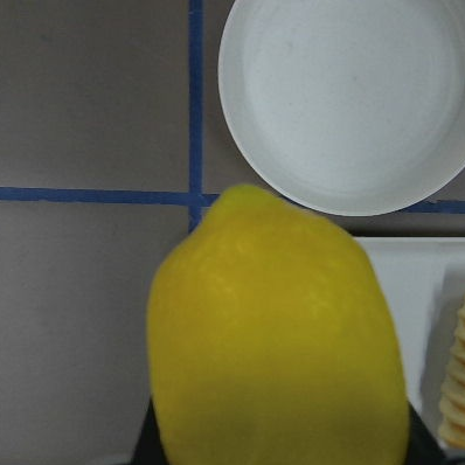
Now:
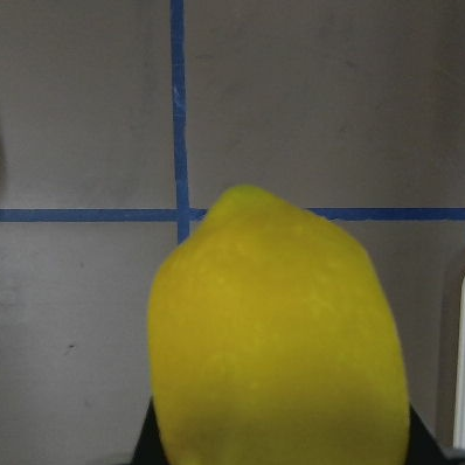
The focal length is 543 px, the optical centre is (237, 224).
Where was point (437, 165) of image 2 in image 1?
[145, 146]
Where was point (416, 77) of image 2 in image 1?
[115, 53]
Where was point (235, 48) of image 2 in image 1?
out of view
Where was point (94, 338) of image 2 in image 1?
out of view
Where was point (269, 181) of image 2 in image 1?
out of view
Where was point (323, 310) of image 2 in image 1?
moved
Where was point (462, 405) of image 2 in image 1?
hidden
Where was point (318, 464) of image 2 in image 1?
moved
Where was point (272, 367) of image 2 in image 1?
moved
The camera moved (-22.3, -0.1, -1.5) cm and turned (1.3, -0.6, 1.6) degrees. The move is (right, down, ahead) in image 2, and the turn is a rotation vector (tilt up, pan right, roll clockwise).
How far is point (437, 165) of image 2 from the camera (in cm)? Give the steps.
Same point in image 1: (145, 146)
Lens distortion: small
Without the rotation = (145, 146) rotated by (-1.3, 0.6, -1.6) degrees = (149, 161)
Disparity in x = 149 - 437 = -288 px
Pixels from centre = 149 - 237 = -88 px
Depth = (focal length · move right - pixels from centre · move ahead) / disparity = (543 · (-22.3) - (-88) · (-1.5)) / (-288) = (-12108.9 - 132) / (-288) = -12240.9 / (-288) = 42.5 cm
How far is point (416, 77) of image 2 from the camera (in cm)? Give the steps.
Same point in image 1: (115, 53)
Lens distortion: small
Without the rotation = (115, 53) rotated by (-1.3, 0.6, -1.6) degrees = (117, 70)
Disparity in x = 117 - 416 = -299 px
Pixels from centre = 117 - 237 = -120 px
Depth = (focal length · move right - pixels from centre · move ahead) / disparity = (543 · (-22.3) - (-120) · (-1.5)) / (-299) = (-12108.9 - 180) / (-299) = -12288.9 / (-299) = 41.1 cm
